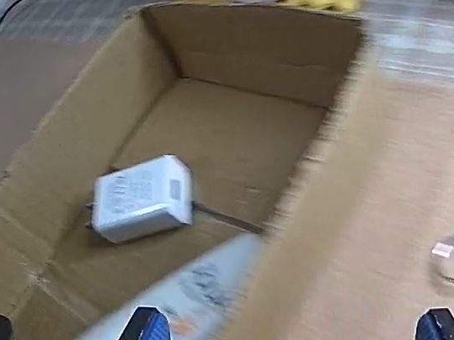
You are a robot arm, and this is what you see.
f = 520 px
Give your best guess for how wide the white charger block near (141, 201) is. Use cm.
about 3.8 centimeters

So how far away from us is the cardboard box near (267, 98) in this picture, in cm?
about 30.4 centimeters

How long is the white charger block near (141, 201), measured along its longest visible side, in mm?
about 56 millimeters

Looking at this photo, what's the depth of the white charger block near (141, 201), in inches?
about 10.2 inches

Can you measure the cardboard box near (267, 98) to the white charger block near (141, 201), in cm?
about 9.7 centimeters

